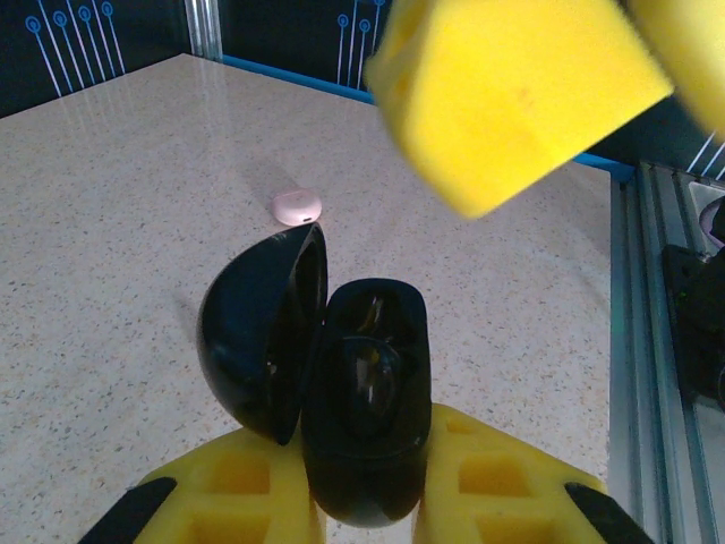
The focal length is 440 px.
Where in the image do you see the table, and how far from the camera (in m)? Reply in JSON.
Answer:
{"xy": [125, 238], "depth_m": 0.393}

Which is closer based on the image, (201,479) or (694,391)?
(201,479)

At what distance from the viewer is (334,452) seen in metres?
0.06

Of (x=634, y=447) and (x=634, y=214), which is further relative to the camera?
(x=634, y=214)

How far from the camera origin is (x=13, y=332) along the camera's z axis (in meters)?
0.31

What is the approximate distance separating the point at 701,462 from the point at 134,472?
14.14 inches

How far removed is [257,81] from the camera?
694mm

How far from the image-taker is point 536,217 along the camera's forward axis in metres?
0.49

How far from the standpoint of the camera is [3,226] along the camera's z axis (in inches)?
15.24

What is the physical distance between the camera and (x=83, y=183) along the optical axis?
448 millimetres

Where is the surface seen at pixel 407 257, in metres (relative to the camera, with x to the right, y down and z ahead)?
(0.042, -0.013, 0.413)

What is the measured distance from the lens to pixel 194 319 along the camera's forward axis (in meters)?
0.33

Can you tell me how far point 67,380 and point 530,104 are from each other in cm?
32.6

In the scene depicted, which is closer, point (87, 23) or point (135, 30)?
point (87, 23)

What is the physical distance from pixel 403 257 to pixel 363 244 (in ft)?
0.14

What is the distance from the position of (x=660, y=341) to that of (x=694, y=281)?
0.210 ft

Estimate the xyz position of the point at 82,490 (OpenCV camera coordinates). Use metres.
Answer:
(-0.154, 0.120, 0.239)

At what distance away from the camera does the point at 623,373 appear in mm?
346
